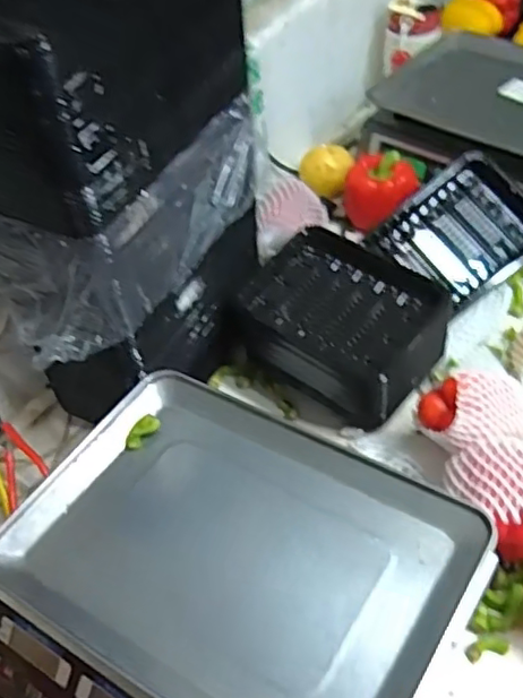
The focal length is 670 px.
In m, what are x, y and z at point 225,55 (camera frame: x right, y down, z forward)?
(-0.029, -0.232, 0.578)

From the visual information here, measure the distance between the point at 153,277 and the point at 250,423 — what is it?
0.149m

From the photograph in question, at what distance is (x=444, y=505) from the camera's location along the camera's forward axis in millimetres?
502

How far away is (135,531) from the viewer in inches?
20.98

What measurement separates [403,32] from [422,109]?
0.508ft

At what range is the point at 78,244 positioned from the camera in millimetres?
503

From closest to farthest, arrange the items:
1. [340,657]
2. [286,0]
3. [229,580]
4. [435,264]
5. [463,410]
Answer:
[340,657] < [229,580] < [463,410] < [435,264] < [286,0]

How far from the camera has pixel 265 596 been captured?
48.6cm

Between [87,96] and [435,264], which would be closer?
[87,96]

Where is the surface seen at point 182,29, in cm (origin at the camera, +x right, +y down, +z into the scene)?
(-5.8, -22.9, 52.4)

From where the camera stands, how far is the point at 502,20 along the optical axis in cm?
122.0

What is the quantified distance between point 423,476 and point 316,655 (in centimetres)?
23.3

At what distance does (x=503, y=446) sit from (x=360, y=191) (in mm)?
434

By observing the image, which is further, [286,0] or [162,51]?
[286,0]

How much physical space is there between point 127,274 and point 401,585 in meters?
0.317

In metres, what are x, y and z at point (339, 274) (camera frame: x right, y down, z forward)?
(0.082, -0.077, 0.737)

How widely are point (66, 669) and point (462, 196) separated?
0.638 meters

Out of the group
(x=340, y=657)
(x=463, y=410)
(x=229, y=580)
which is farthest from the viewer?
(x=463, y=410)

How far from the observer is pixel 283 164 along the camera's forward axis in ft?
3.220

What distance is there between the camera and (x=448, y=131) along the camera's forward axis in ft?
2.930

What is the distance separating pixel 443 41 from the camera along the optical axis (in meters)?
1.009

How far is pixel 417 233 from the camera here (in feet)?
2.611

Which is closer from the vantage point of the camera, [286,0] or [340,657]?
[340,657]
